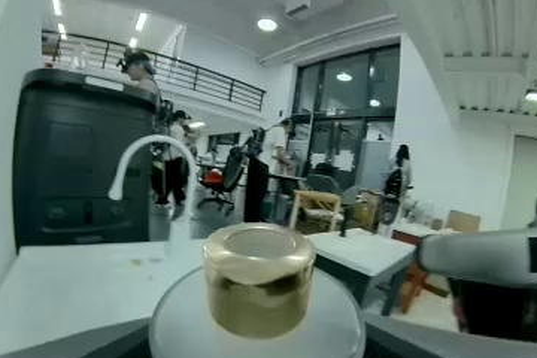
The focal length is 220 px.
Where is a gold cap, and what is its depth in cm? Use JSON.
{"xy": [257, 266], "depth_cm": 6.8}
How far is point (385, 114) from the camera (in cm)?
466.8
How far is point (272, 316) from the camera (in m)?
0.071
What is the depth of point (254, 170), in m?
2.765
